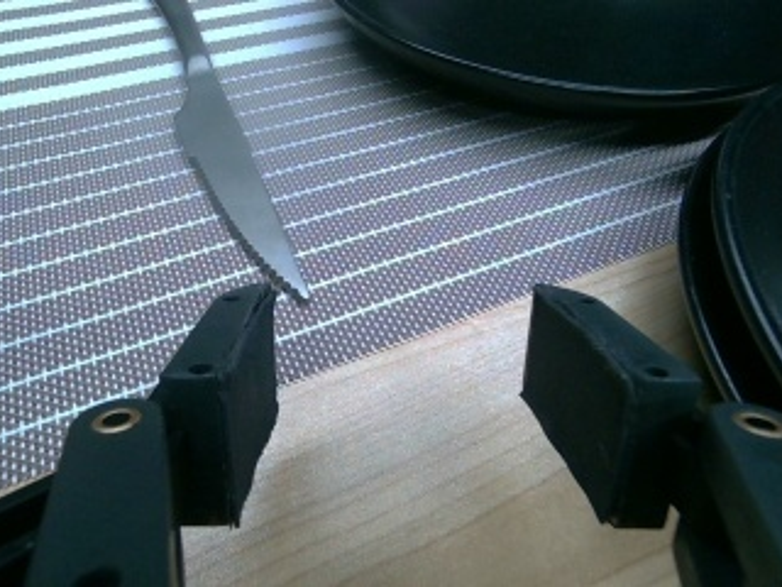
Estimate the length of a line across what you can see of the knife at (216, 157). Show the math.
Real span: about 2.0 cm
Endpoints: (194, 167), (247, 144)
Span in pixels = sqrt((247 - 194)^2 + (167 - 144)^2) = 58 px
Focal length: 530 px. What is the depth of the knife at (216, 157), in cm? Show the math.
Distance from the camera = focal length * real span / span in pixels = 530 * 2.0 / 58 = 18.3 cm
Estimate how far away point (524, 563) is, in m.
0.105
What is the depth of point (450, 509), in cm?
11.1
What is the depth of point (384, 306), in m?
0.143
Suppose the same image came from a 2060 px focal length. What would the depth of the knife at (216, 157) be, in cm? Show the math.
Distance from the camera = focal length * real span / span in pixels = 2060 * 2.0 / 58 = 71.0 cm
